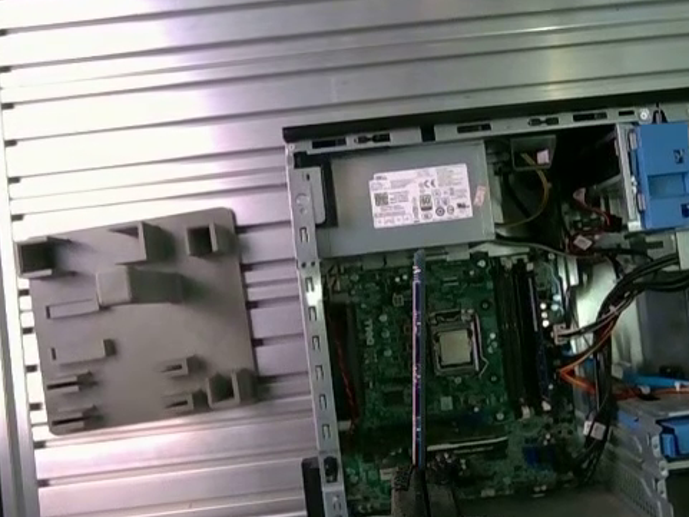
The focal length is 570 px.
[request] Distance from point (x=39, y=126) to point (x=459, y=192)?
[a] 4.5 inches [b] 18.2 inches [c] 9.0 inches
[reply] b
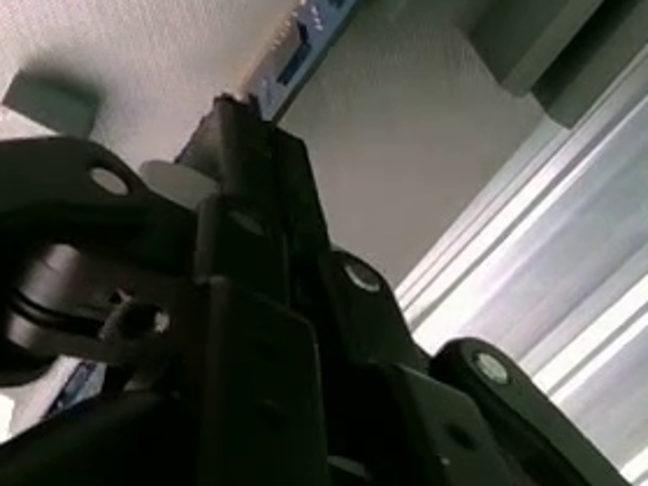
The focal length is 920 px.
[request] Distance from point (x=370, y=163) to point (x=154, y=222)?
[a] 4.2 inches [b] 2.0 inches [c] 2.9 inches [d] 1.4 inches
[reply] c
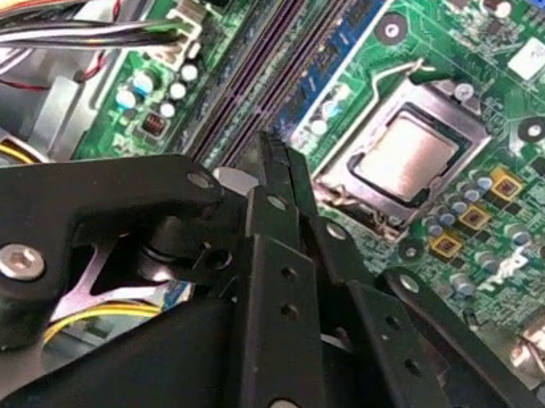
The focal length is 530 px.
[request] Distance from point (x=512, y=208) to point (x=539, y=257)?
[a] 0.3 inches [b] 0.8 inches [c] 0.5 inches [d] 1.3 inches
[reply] d
